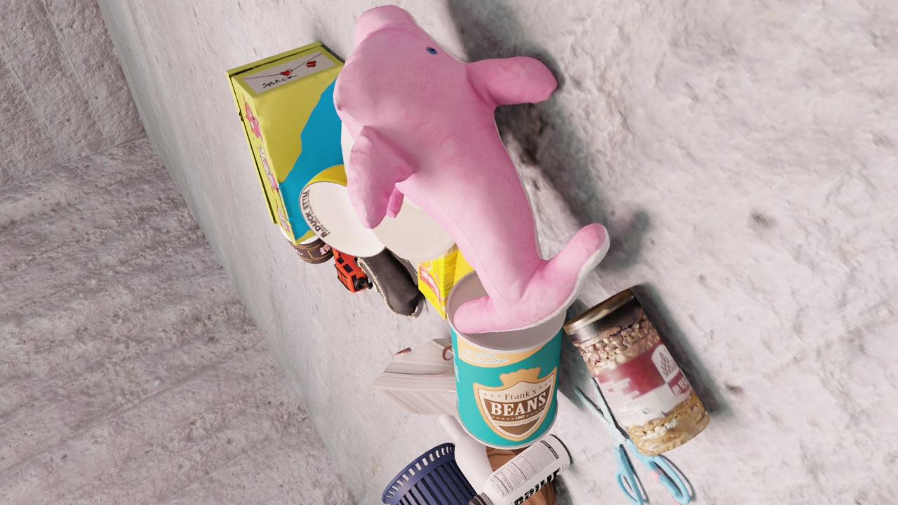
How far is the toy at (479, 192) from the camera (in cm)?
45.3
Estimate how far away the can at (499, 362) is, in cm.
58.3
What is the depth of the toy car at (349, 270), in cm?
98.6
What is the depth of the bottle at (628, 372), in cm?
45.8
